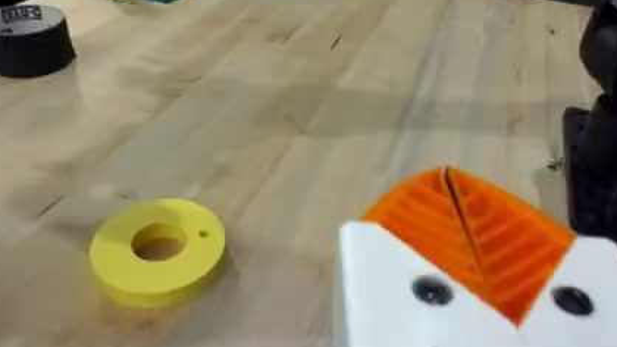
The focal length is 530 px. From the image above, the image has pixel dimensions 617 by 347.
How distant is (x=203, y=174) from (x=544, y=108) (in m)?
0.381

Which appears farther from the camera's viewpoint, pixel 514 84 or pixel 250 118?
pixel 514 84

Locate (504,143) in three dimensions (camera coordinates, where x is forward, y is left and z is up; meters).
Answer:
(0.524, -0.193, 0.030)

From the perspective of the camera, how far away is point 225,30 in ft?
2.274

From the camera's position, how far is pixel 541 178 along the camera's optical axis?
483mm

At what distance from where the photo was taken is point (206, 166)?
46.3 cm

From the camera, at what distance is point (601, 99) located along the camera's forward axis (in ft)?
1.469

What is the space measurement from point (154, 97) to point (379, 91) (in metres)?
0.241

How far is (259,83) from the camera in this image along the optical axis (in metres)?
0.587

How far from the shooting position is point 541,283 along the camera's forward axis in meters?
0.120

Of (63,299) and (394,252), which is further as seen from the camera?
(63,299)

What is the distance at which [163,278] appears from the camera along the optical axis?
0.344m

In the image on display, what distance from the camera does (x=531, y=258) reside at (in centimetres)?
12.6

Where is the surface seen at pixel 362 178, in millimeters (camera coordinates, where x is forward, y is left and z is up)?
(465, -47, -4)

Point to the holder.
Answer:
(494, 337)

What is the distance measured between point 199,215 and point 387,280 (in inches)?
11.42

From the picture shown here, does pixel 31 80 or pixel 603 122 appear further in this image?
pixel 31 80

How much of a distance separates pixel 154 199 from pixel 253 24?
370mm
